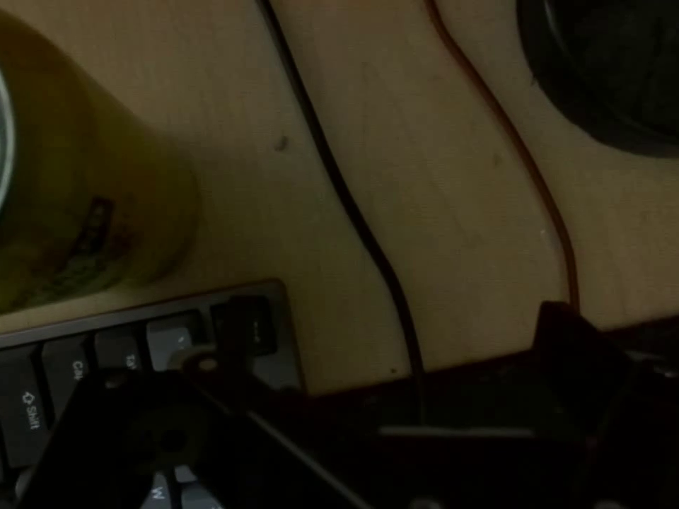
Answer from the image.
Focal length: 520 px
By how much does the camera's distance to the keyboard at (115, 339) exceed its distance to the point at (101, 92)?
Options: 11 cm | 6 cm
6 cm
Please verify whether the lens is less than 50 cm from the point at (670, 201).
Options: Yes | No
Yes
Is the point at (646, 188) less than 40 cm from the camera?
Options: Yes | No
Yes
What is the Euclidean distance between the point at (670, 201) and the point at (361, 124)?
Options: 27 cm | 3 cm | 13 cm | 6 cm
13 cm
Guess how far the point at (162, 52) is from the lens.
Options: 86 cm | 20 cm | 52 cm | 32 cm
20 cm
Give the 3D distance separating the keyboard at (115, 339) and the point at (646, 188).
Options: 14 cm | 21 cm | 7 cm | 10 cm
21 cm
